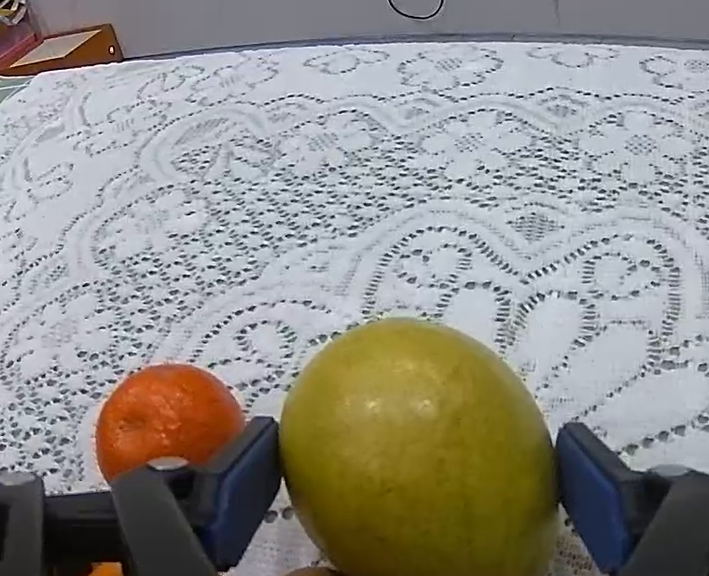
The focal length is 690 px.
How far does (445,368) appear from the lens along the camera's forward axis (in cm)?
12.6

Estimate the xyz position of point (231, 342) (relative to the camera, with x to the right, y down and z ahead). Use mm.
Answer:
(-44, 19, 247)

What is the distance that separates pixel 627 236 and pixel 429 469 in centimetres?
16.5

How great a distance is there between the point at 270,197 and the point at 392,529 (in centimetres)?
22.2

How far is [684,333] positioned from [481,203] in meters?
0.10

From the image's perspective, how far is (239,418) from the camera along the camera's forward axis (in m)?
0.19

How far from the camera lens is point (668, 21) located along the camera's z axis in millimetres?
1247

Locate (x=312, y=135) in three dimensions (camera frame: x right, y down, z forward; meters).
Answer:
(-0.022, -0.078, 0.354)

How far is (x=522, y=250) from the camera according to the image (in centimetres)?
25.1

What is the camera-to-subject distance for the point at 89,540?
89 millimetres

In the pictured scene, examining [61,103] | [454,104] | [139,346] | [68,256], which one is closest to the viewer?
[139,346]

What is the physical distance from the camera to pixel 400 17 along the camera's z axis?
4.822 feet

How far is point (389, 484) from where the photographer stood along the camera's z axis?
11.7cm

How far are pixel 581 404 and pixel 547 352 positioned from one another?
0.076ft

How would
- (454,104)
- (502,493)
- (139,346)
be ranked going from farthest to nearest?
(454,104) → (139,346) → (502,493)

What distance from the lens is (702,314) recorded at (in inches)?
8.21

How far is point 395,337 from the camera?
133mm

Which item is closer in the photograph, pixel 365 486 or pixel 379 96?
pixel 365 486

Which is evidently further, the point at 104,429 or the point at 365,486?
the point at 104,429

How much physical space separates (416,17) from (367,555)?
1.49 metres

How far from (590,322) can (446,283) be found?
5.4 centimetres

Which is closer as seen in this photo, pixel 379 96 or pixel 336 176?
pixel 336 176

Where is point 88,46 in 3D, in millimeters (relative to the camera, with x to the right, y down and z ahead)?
(-737, -649, 1733)
